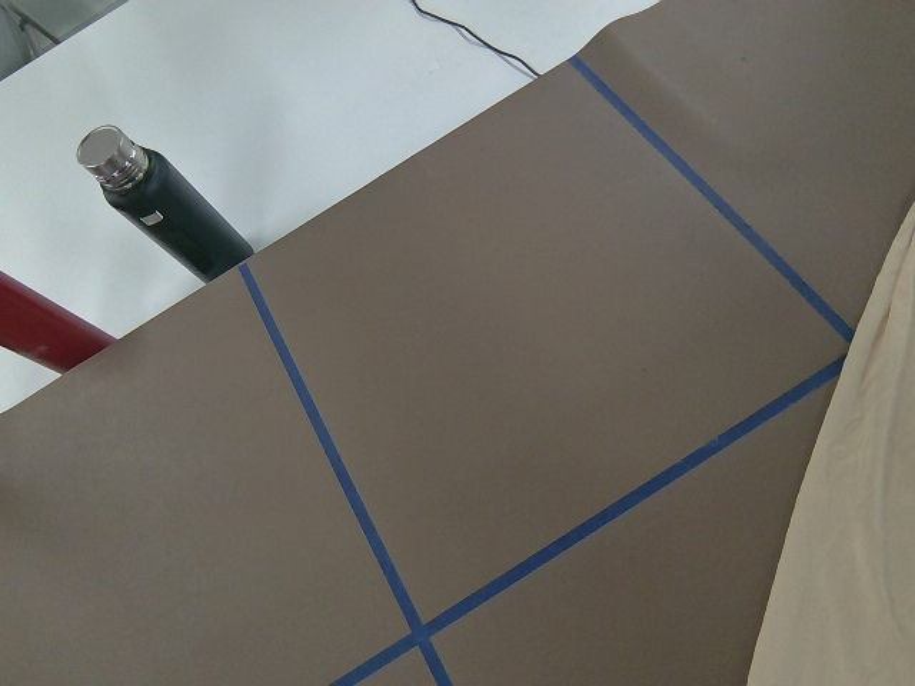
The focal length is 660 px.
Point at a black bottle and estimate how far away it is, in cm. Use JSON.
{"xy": [140, 185], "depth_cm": 61.4}
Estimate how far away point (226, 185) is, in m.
0.866
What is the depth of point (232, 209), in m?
0.847
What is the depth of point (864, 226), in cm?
54.6
